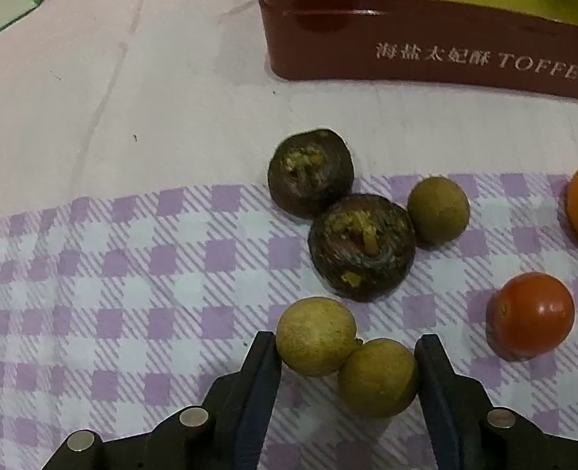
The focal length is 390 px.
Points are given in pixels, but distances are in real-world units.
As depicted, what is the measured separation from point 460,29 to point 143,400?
202mm

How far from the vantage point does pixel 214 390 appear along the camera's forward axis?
0.087m

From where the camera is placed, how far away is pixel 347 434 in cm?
12.2

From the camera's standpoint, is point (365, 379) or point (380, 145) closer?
point (365, 379)

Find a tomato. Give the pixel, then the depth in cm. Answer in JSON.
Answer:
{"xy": [530, 312], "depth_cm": 10.7}

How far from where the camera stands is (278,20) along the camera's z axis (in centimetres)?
14.9

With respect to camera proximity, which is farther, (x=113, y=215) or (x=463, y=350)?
(x=113, y=215)

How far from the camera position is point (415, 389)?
0.098 m

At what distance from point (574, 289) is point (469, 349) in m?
0.055

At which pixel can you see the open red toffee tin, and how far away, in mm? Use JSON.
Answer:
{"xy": [471, 55], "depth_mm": 154}

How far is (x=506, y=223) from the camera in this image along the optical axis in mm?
144

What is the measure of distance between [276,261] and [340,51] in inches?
3.85

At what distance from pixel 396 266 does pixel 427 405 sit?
0.052 meters

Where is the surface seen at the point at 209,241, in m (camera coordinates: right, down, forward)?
(-0.032, 0.002, 0.157)

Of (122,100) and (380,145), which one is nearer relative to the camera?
(380,145)

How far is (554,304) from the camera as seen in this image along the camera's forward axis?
106 millimetres

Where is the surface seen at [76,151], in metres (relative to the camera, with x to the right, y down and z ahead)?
(-0.118, -0.045, 0.188)

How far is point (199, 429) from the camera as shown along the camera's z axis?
71 mm

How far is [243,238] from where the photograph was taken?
0.155 m
